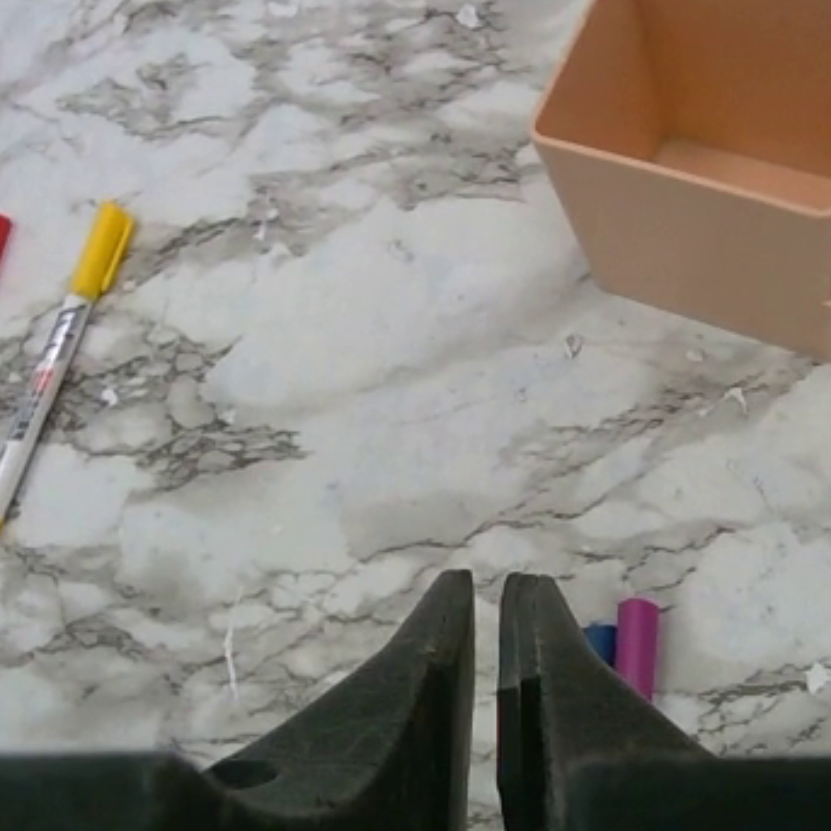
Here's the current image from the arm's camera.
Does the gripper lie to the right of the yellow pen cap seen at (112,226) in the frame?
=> Yes.
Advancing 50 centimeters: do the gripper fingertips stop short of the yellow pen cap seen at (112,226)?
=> No.
